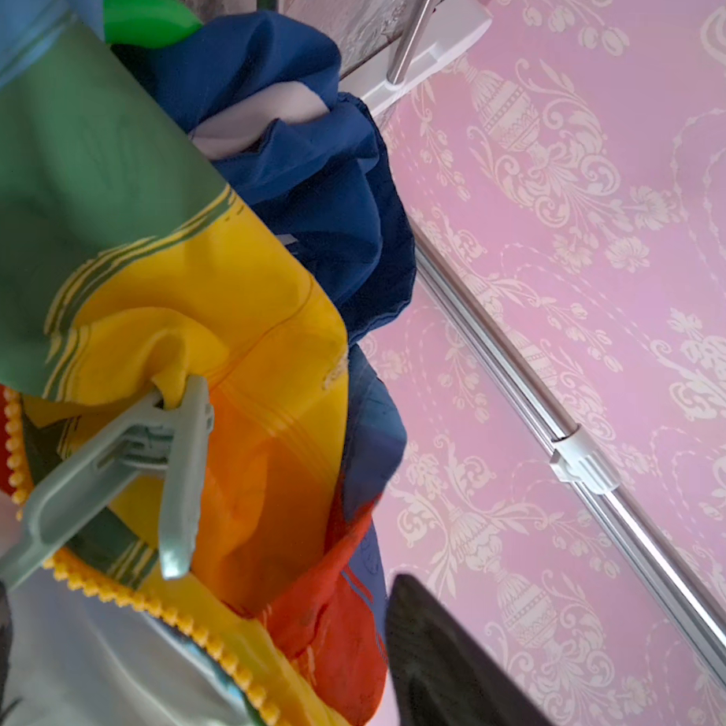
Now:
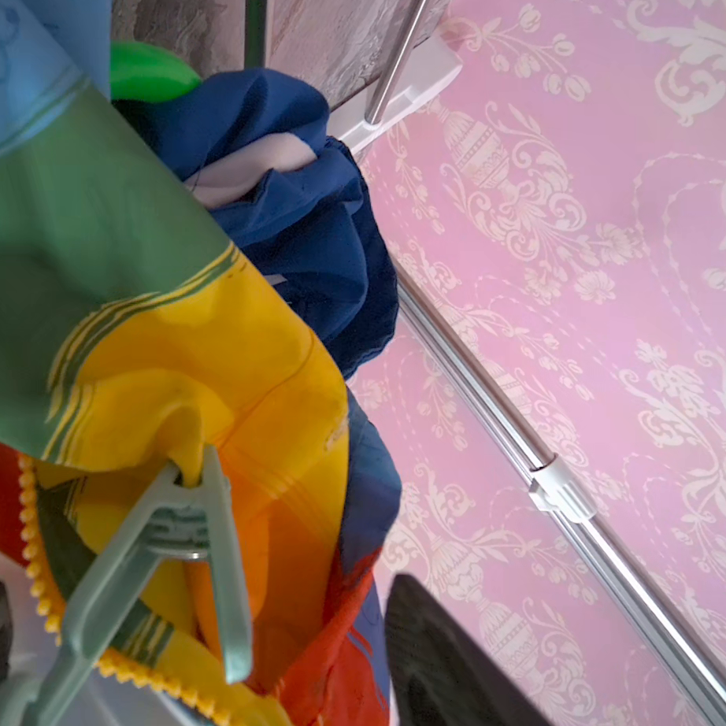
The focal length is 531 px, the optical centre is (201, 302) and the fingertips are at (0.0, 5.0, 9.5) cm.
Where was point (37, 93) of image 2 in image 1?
[23, 26]
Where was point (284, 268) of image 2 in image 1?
[295, 228]
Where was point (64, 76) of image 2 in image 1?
[51, 8]
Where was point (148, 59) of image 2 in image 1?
out of view
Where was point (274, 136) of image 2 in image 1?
[281, 85]
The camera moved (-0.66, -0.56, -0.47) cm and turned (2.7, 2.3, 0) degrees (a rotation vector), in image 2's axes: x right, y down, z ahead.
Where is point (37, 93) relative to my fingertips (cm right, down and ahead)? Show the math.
Match in image 1: (23, 26)
Lens distortion: small
With the camera's turn undone = (23, 26) rotated by (-2.7, -2.3, 0) degrees = (3, 53)
Parallax in y = 53 - 93 = -40 px
Pixels from centre = 53 - 302 = -249 px
Depth = (focal length · move down - pixels from centre · move ahead) / parallax = (531 · (-0.56) - (-249) · (-0.47)) / (-40) = (-297.36 - 117.03) / (-40) = -414.39 / (-40) = 10.4 cm
Right of the camera ≈ -3.2 cm
Down from the camera ≈ -3.8 cm
Offset = (right, down, depth) - fingertips = (-3.2, -3.8, 10.4) - (0.0, 5.0, 9.5) = (-3.2, -8.8, 0.9) cm
Is that point where the fingertips would close? no
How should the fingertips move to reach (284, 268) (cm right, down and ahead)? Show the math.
Match in image 1: (295, 228)
Lens distortion: small, but non-square pixels can throw off triangulation
Estimated depth ≈ 26.2 cm
Right of the camera ≈ 4.1 cm
Down from the camera ≈ -1.5 cm
Offset = (right, down, depth) - fingertips = (4.1, -1.5, 26.2) - (0.0, 5.0, 9.5) = (4.1, -6.5, 16.7) cm
Is that point where the fingertips would close? no
